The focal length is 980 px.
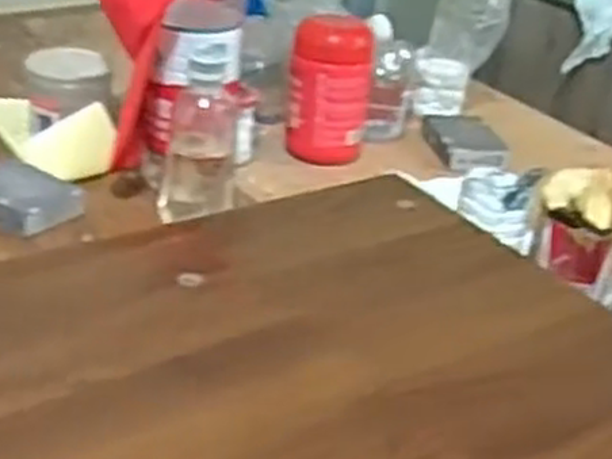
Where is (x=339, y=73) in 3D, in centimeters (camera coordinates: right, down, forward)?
(3.4, -16.1, 103.6)

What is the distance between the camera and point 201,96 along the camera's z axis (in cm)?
84.7

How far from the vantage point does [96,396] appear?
503 mm

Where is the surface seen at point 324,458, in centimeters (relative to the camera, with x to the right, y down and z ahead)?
(0.9, 11.0, 46.4)

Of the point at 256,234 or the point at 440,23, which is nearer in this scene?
the point at 256,234

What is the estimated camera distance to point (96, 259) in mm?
626

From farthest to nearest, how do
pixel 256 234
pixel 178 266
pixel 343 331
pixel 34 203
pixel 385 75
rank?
pixel 385 75 → pixel 34 203 → pixel 256 234 → pixel 178 266 → pixel 343 331

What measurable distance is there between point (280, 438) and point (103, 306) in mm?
153

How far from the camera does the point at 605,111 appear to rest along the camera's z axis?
1.766 m

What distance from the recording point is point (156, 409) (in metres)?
0.493

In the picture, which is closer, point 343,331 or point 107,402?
point 107,402

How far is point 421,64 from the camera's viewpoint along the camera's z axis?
1193mm

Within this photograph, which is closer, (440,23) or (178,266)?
(178,266)

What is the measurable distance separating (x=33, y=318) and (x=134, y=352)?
67 millimetres

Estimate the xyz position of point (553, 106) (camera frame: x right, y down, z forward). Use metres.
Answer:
(0.460, -0.228, 1.858)

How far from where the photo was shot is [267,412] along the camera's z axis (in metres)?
0.491

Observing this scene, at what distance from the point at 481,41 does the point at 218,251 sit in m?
0.642

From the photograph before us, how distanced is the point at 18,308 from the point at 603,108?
1.410 meters

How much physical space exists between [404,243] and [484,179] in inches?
9.45

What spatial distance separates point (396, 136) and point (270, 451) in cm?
74.2

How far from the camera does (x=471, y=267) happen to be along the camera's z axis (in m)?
0.663

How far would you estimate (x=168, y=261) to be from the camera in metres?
0.625

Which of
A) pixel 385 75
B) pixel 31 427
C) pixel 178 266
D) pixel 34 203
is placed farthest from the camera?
pixel 385 75
